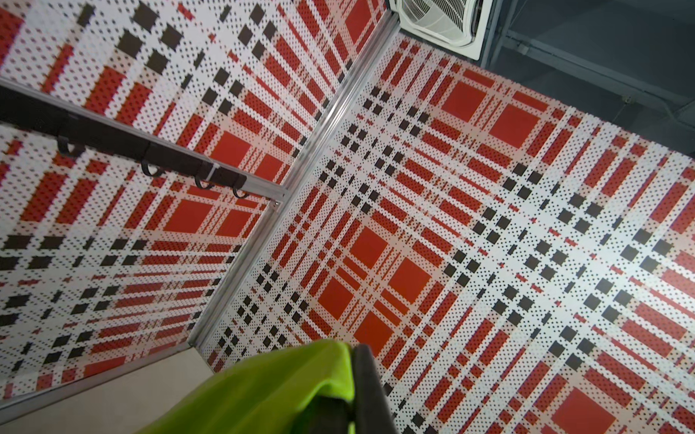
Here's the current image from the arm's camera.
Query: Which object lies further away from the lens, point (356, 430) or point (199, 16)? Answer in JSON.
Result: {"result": "point (199, 16)"}
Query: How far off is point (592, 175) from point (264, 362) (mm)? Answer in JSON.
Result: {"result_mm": 635}
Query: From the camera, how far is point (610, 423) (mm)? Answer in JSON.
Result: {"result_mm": 434}
